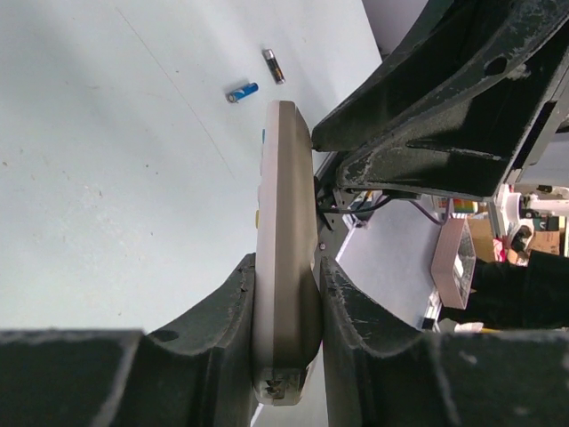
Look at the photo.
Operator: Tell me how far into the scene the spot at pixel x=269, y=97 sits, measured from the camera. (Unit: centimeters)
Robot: 47.1cm from the camera.
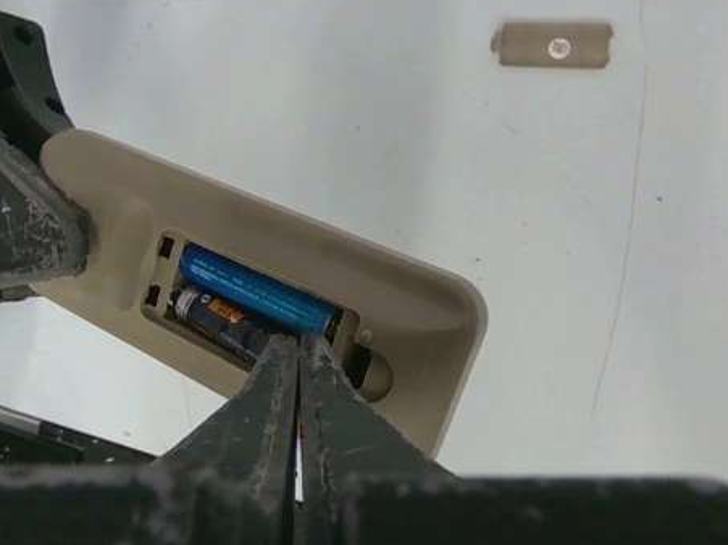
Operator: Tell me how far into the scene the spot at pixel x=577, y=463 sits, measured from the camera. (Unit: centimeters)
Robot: 39.0cm from the camera.
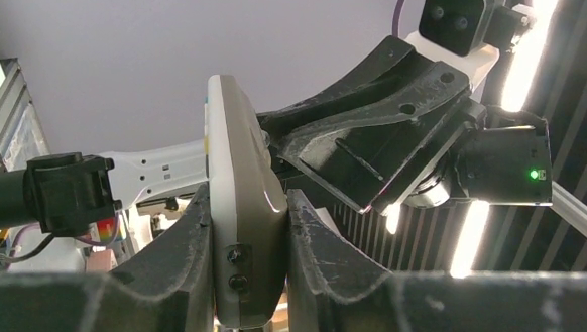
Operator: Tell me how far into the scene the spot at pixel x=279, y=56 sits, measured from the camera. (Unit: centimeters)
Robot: 79.3cm from the camera.
